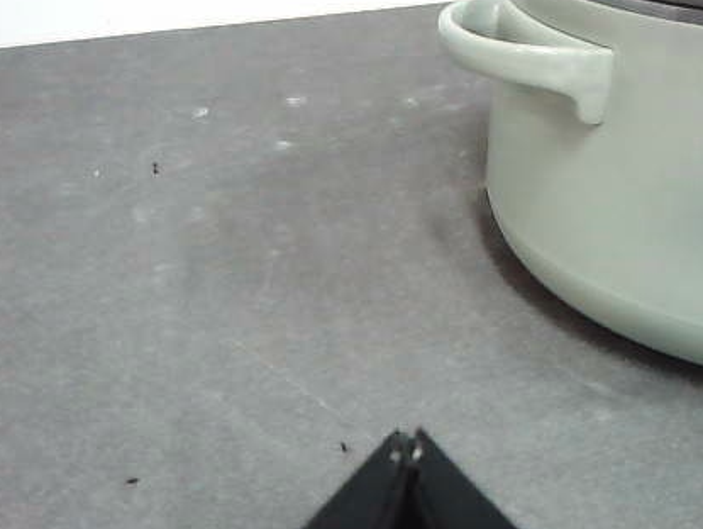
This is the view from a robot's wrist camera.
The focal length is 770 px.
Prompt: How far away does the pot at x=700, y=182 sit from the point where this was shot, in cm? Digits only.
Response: 22.9

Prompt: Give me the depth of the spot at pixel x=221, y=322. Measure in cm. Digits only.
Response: 33.7

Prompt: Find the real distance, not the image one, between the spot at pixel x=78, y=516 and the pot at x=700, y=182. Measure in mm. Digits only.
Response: 223

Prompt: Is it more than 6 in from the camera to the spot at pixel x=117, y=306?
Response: yes

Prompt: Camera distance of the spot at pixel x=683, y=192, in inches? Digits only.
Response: 9.2

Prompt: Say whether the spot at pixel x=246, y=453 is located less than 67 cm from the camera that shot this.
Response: yes

